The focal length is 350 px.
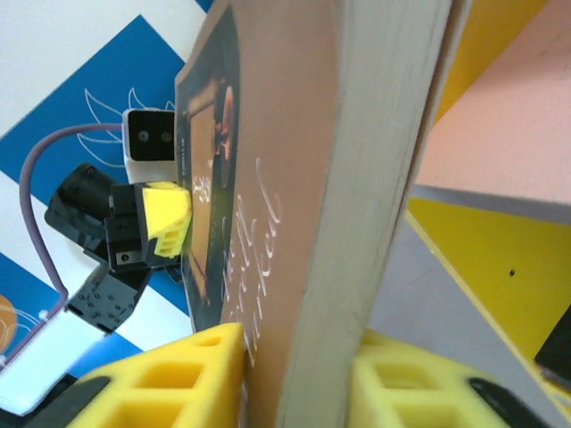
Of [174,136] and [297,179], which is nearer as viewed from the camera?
[297,179]

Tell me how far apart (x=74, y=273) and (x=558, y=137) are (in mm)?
782

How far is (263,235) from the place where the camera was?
0.09m

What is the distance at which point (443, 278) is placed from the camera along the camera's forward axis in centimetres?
67.0

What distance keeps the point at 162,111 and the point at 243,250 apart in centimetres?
22.4

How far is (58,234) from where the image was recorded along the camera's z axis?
67.8cm

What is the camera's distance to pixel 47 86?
67.9 centimetres

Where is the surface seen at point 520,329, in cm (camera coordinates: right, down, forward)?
(19.6, 9.6, 28.7)

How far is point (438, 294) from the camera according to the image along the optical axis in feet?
2.13

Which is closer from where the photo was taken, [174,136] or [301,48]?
[301,48]

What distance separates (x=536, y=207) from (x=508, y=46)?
15.8cm

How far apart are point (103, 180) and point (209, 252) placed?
0.23 meters

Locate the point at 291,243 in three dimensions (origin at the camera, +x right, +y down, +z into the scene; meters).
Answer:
(0.002, 0.006, 0.070)

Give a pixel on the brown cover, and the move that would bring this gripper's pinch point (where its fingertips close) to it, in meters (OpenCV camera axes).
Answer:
(285,205), offset (-0.001, -0.035, -0.020)

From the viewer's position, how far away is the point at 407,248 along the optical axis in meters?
0.81

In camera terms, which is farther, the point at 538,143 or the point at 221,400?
the point at 538,143

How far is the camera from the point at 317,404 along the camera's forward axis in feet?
0.23

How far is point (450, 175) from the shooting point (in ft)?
0.59
